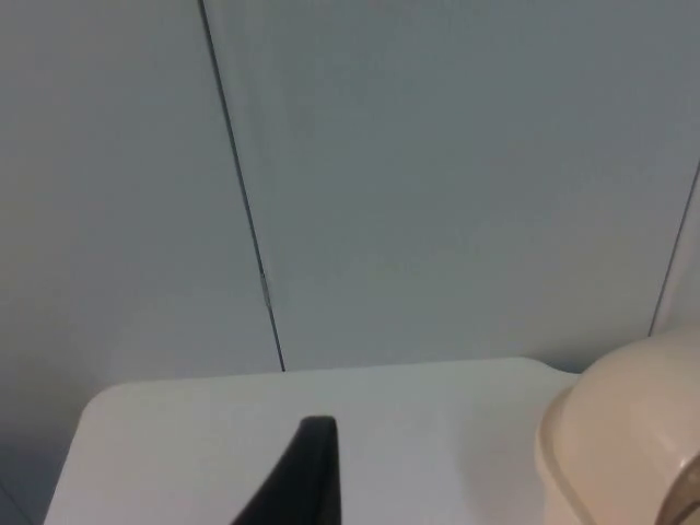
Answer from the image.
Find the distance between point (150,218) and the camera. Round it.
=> 24 inches.
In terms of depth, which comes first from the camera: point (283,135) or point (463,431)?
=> Point (283,135).
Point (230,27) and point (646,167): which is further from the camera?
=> Point (646,167).
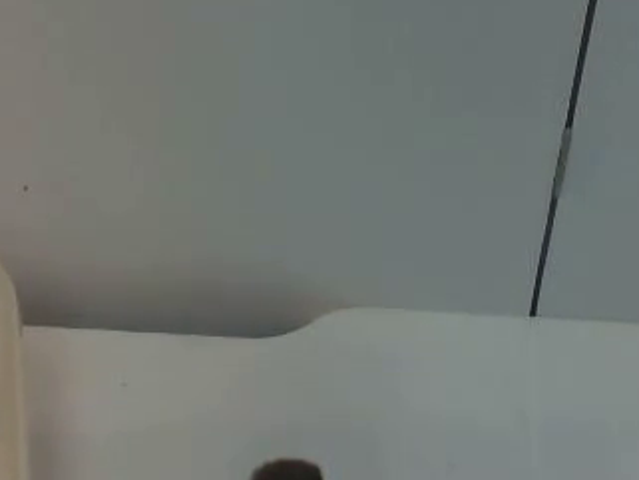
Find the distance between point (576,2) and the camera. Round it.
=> 23 inches.
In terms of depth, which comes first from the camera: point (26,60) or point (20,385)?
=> Point (20,385).
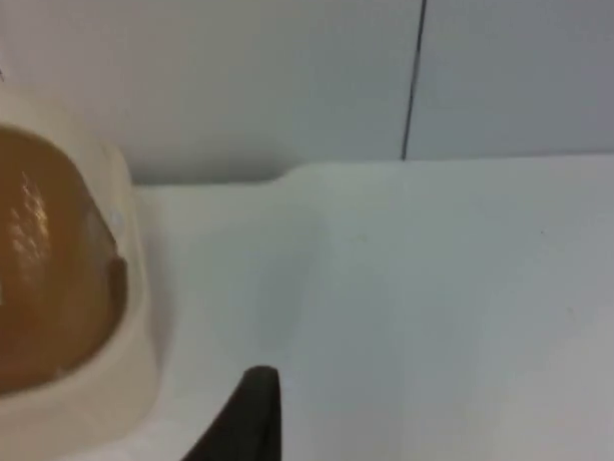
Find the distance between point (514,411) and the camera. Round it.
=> 20 inches.
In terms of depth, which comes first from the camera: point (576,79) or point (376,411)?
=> Point (376,411).
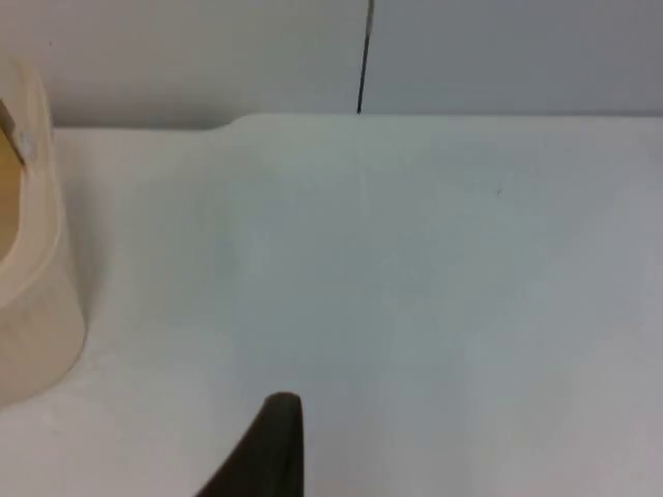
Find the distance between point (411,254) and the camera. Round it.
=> 23 inches.
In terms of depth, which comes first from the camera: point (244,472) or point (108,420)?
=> Point (244,472).
